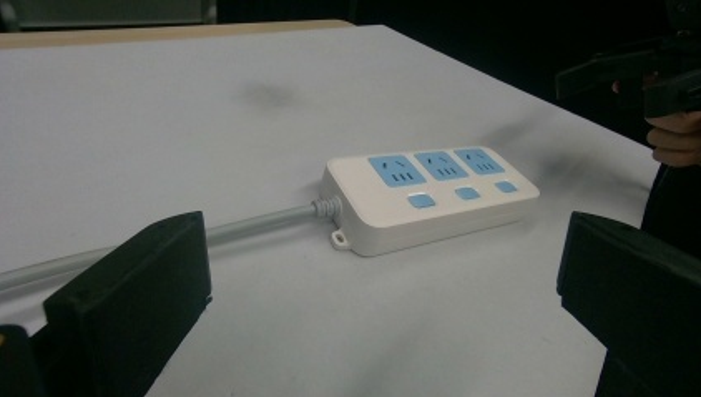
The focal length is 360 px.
strip pixel:
(431, 195)
pixel (540, 352) depth value:
205 mm
farthest of pixel (303, 311) and pixel (138, 113):
Pixel (138, 113)
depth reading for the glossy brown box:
No glossy brown box in this image
